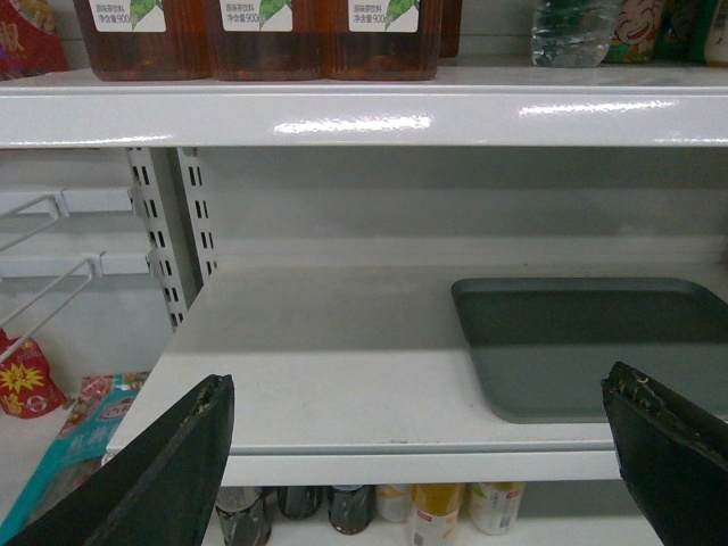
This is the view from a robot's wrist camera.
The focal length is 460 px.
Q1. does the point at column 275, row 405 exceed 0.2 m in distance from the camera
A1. Yes

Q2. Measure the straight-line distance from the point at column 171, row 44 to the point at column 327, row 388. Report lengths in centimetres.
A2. Somewhere around 32.5 cm.

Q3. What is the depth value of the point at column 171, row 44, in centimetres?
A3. 26.8 cm, roughly.

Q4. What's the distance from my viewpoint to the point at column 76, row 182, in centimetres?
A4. Depth: 60.6 cm.

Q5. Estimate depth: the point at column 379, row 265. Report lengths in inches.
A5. The depth is 27.4 in.

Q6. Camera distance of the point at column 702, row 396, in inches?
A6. Roughly 17.8 in.

